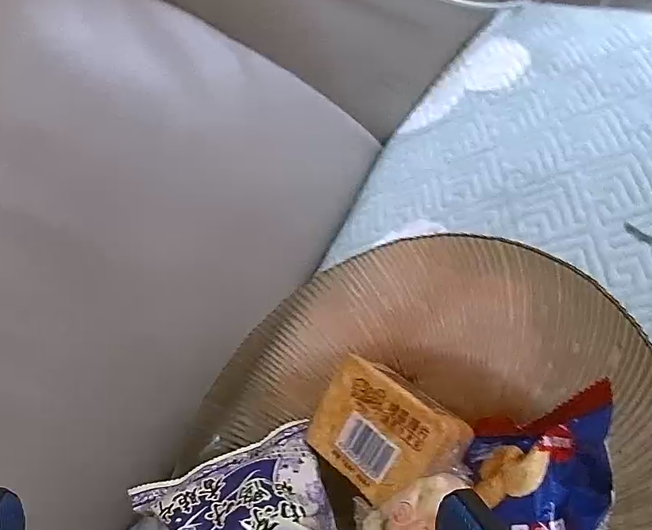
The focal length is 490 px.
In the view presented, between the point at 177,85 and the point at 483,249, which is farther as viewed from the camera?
the point at 177,85

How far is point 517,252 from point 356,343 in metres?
0.111

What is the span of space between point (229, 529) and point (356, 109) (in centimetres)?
30.4

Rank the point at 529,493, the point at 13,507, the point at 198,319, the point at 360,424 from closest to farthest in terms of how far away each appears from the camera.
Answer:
the point at 13,507
the point at 529,493
the point at 360,424
the point at 198,319

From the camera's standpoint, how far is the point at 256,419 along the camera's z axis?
0.978 ft

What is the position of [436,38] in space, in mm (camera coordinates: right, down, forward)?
(97, -185, 367)

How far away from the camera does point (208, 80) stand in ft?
1.075

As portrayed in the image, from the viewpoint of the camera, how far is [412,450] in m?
0.218

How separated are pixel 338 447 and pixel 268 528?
0.056 meters

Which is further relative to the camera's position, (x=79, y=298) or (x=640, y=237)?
(x=79, y=298)

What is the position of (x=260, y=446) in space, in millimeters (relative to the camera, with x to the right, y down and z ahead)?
(-36, 102, 264)

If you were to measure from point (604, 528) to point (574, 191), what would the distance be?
0.168m

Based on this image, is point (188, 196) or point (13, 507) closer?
point (13, 507)

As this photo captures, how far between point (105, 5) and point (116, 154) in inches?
4.57

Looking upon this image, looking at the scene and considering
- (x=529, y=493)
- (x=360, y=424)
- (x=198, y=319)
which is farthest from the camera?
(x=198, y=319)

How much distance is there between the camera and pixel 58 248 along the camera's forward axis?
0.289 metres

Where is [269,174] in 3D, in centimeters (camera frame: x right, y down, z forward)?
(-3.9, -6.6, 35.1)

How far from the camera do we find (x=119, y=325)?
1.019ft

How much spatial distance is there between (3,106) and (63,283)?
5.20 inches

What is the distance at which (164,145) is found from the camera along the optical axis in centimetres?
31.7

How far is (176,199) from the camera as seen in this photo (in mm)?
322

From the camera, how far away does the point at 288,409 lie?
29.6 centimetres

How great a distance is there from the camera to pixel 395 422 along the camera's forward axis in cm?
23.0
